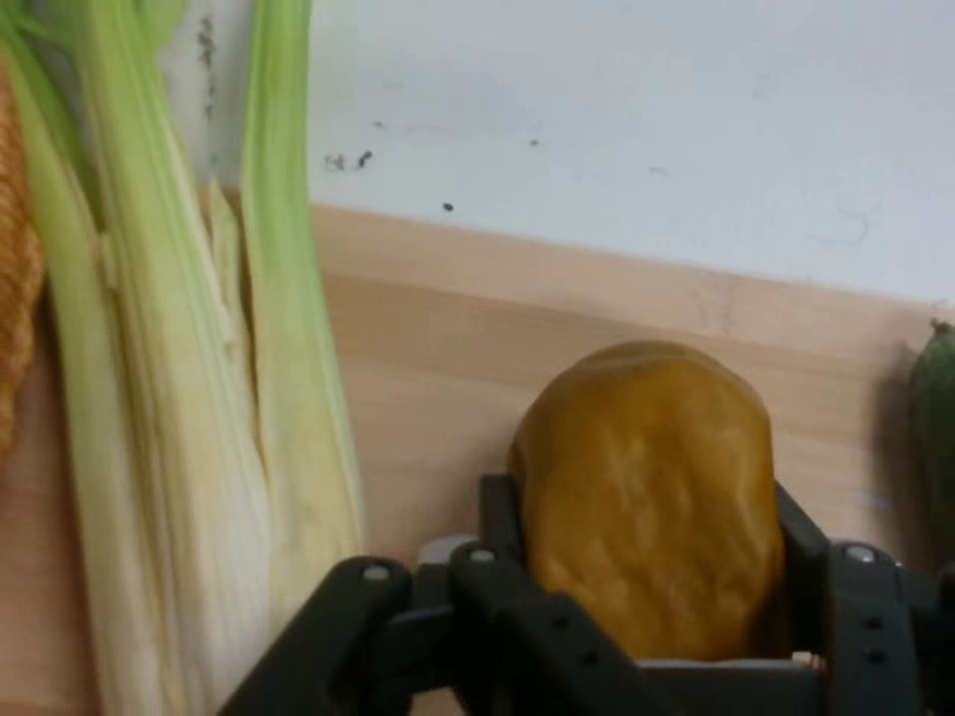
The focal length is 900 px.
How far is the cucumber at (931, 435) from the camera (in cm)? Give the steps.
Physical span ~ 4.9 cm
Endpoints: (931, 337), (931, 531)
Span in pixels = 531 - 337 = 194 px
Depth = focal length * physical span / span in pixels = 900 * 4.9 / 194 = 22.7 cm
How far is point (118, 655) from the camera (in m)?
0.179
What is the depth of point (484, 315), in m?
0.245
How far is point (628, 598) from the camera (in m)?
0.144
